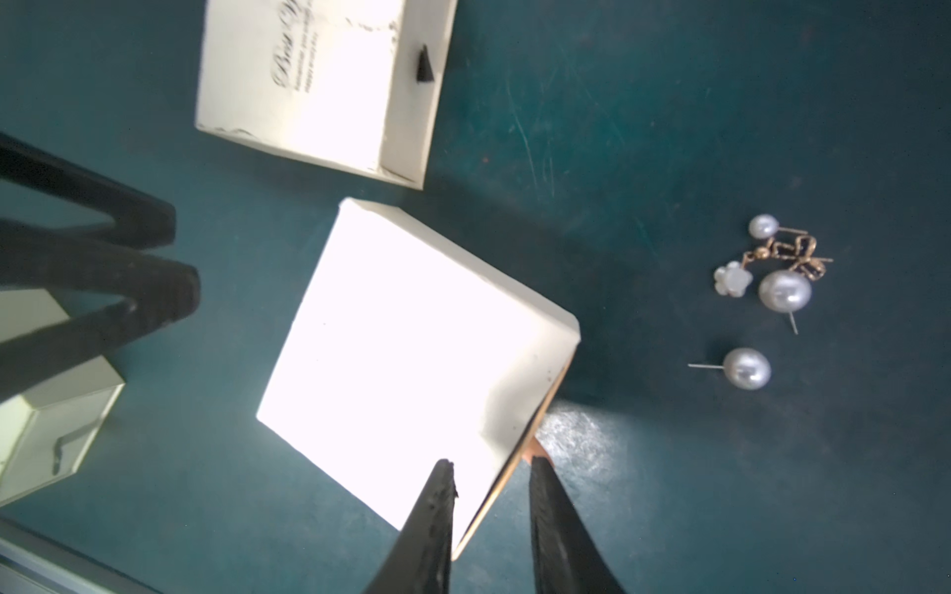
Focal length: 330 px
TCP correction for the pearl earring at pixel (748, 370) (centimeters; count right and up as positive): (+9.6, +1.2)
